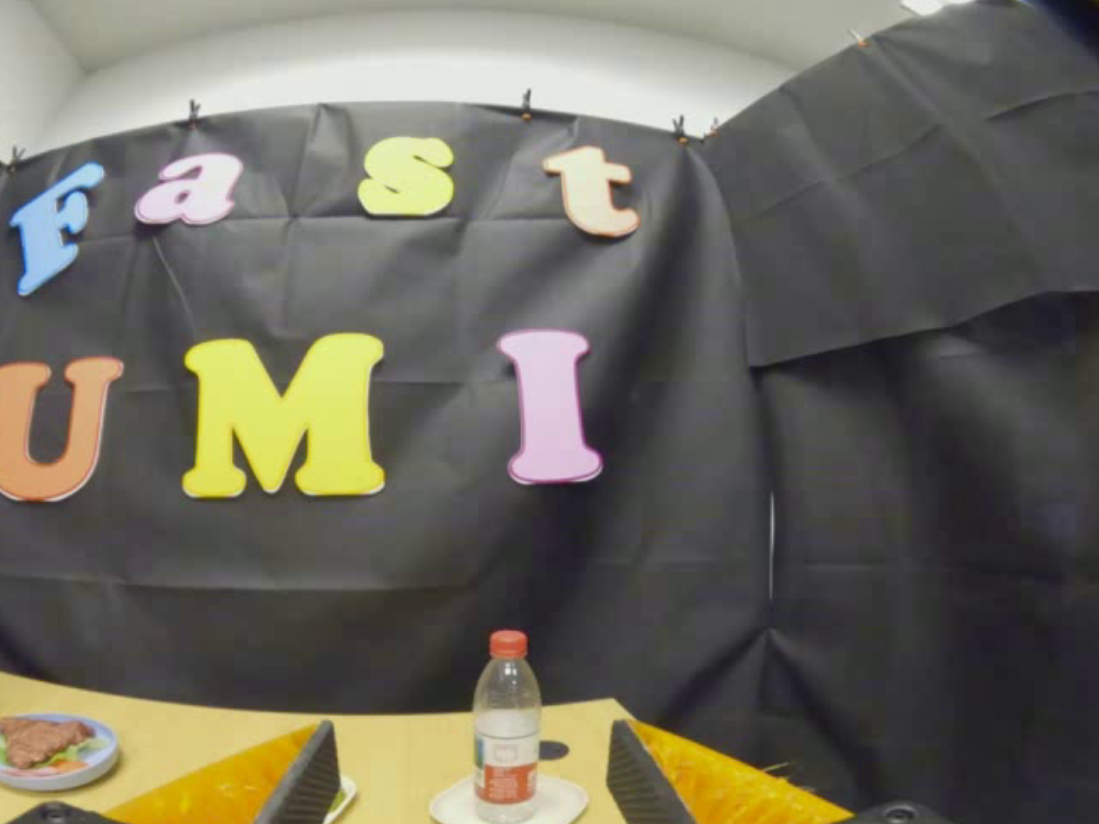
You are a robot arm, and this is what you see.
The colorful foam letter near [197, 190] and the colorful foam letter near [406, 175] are 42.5 centimetres apart.
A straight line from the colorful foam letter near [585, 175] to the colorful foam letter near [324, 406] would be 80.0 centimetres long.
